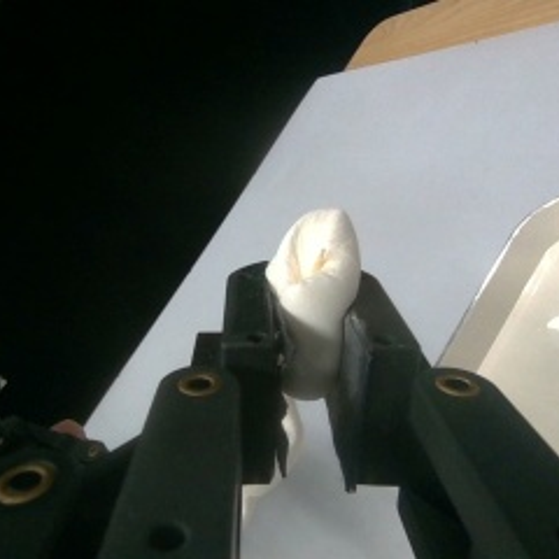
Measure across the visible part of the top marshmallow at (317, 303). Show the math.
Real size ≈ 1.4 cm
Opposite edges: (278, 303), (352, 303)
Apparent size = 352 − 278 = 74 px
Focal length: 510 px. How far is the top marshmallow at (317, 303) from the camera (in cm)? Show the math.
Distance = focal length × real size / apparent size = 510 × 1.4 / 74 = 9.6 cm
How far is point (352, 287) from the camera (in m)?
0.093
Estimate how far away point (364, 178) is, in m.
0.382
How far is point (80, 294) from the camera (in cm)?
95.6
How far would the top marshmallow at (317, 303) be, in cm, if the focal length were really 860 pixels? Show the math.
Distance = focal length × real size / apparent size = 860 × 1.4 / 74 = 16.3 cm
